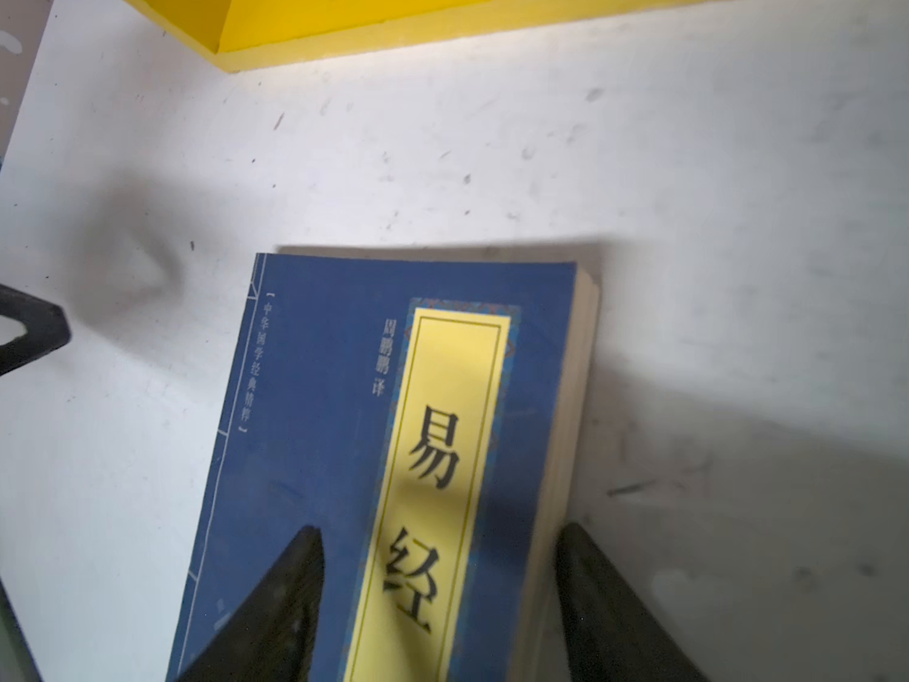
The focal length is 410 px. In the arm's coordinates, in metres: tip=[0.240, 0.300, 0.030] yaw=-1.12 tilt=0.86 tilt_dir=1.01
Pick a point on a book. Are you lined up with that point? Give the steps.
Book: at (399, 430)
Going straight down, the gripper lands at: (435, 546)
Offset right in the picture ≈ -0.011 m
Offset up in the picture ≈ 0.024 m
Picture right, in the arm's axes = (cos(yaw), sin(yaw)) = (cos(-1.12), sin(-1.12)) = (0.436, -0.900)
Picture up, in the arm's axes = (-sin(yaw), cos(yaw)) = (0.900, 0.436)
Move = offset right × picture right + offset up × picture up = -0.011 × (0.436, -0.900) + 0.024 × (0.900, 0.436) = (0.017, 0.020) m
Target = tip + move = (0.240, 0.300) + (0.017, 0.020) = (0.257, 0.320) m
Distance to move = √(0.017² + 0.020²) = 0.026 m
Lined up (within 0.02 m)? 0.026 ≥ 0.02, so no
